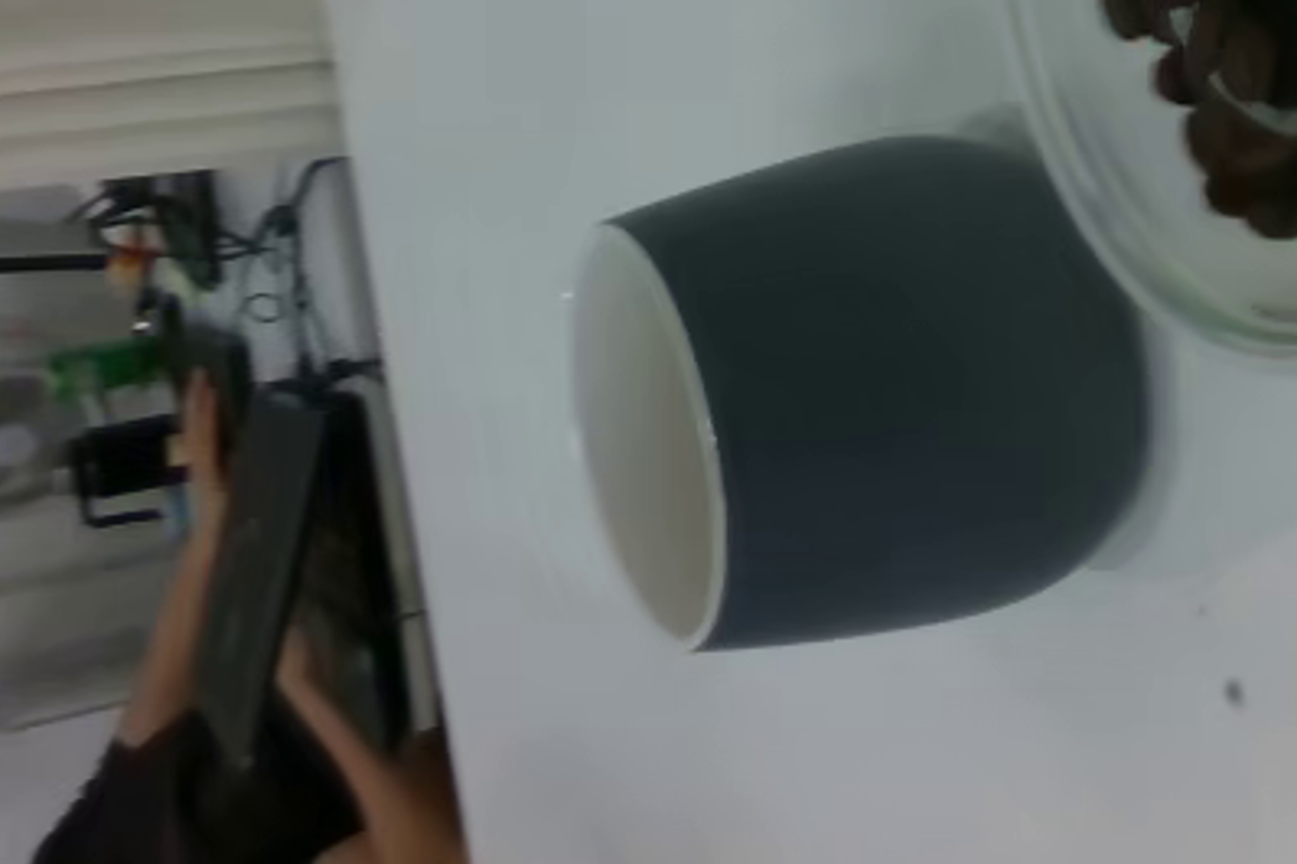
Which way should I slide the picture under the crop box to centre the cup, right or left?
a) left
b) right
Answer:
a
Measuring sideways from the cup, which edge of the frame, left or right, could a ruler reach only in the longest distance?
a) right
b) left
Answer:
b
